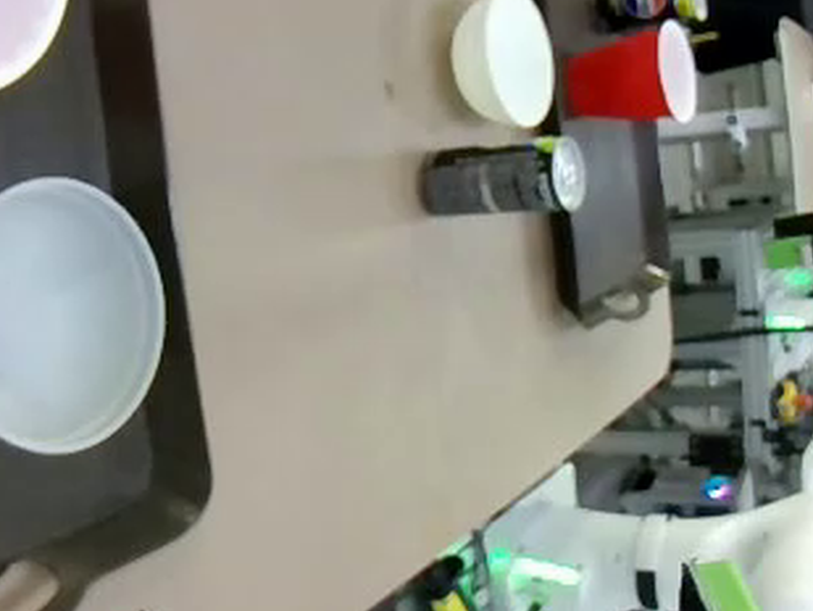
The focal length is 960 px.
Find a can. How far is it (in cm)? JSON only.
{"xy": [532, 175], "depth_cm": 64.7}
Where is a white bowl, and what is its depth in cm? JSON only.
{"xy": [48, 317], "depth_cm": 42.1}
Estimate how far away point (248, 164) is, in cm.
55.7
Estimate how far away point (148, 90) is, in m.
0.46
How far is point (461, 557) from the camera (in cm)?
96.1
